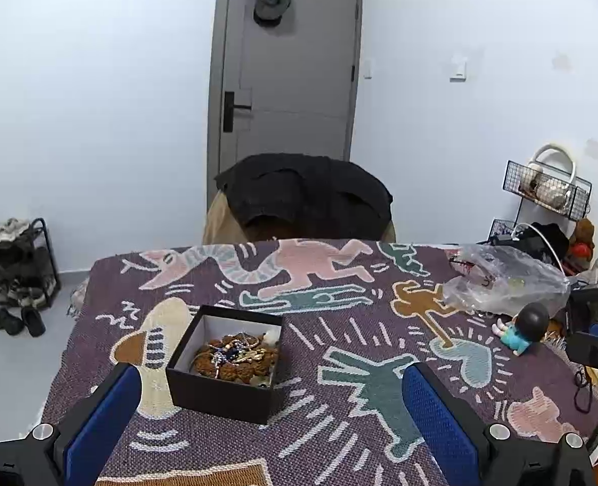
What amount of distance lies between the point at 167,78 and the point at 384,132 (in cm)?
118.7

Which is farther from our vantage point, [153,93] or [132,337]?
[153,93]

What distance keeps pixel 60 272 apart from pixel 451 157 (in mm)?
2217

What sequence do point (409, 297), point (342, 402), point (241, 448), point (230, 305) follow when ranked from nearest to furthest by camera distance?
point (241, 448), point (342, 402), point (230, 305), point (409, 297)

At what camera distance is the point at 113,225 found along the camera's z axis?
1584mm

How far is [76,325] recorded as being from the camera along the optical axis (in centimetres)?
34.6

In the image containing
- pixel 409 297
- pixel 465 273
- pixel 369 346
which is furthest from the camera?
pixel 465 273

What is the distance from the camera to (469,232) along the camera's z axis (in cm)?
110.5

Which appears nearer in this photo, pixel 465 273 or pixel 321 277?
pixel 321 277

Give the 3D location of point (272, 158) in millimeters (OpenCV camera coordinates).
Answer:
(-70, -233, 839)

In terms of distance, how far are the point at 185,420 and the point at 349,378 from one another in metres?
0.196

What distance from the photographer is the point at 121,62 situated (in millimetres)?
1252

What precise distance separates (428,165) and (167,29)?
1.477m

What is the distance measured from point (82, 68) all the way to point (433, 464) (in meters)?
1.958

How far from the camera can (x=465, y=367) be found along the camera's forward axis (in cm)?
37.5

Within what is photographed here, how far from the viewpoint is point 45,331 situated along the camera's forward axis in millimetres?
1193

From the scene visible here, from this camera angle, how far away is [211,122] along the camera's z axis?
1.571 metres

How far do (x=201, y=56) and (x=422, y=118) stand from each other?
1.157m

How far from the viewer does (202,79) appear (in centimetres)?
146.2

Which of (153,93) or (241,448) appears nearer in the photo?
(241,448)

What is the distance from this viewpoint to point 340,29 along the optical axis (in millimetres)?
1579

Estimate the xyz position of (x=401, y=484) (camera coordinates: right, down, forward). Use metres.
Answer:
(0.104, 0.222, 0.217)

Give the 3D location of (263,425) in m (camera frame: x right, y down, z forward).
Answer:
(-0.033, 0.182, 0.275)
